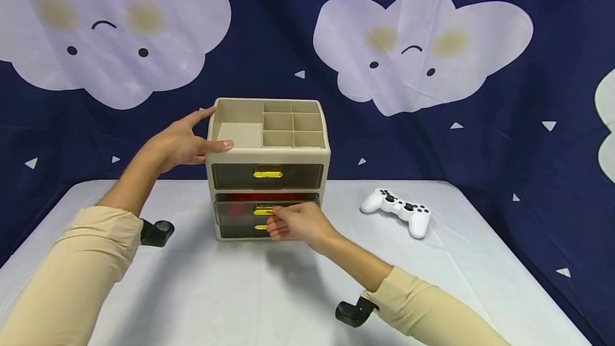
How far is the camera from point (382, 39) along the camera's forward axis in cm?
59.8

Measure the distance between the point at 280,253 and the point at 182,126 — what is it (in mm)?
342

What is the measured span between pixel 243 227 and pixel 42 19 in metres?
0.553

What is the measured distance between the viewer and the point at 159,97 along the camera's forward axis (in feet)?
2.049

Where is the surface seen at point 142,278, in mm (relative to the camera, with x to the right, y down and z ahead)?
(-301, 212, 551)

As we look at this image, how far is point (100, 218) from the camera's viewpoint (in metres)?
0.284

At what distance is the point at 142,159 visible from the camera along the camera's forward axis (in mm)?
359

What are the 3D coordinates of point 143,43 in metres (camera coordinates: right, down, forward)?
(-0.309, -0.270, 0.538)

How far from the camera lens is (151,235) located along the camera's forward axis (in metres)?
0.352

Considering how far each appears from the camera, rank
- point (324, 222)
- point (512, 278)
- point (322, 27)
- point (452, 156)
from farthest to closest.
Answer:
1. point (452, 156)
2. point (512, 278)
3. point (322, 27)
4. point (324, 222)

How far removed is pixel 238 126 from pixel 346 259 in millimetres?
342

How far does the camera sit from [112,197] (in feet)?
1.025

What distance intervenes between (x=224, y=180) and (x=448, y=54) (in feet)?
1.744

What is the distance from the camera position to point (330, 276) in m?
0.592

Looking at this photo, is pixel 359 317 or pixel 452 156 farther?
pixel 452 156

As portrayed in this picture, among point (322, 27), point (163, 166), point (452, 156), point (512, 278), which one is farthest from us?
point (452, 156)

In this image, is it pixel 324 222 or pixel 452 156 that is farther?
pixel 452 156

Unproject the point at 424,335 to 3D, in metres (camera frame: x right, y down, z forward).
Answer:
(0.137, 0.211, 0.379)

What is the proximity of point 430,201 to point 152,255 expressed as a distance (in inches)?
25.97

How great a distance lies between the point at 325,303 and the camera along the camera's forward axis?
21.57 inches

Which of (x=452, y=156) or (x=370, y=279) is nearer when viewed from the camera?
(x=370, y=279)

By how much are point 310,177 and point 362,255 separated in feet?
0.706

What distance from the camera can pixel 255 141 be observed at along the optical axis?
1.793 ft
